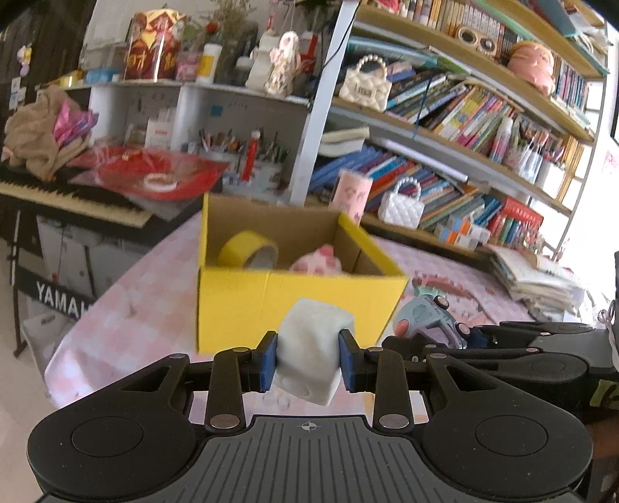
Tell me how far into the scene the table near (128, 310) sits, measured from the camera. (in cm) 32 centimetres.
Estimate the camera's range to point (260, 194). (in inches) 33 inches.
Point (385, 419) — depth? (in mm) 60 millimetres.
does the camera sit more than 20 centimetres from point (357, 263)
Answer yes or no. Yes.
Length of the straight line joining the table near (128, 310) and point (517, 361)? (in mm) 400 millimetres.
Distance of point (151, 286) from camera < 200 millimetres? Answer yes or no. No.
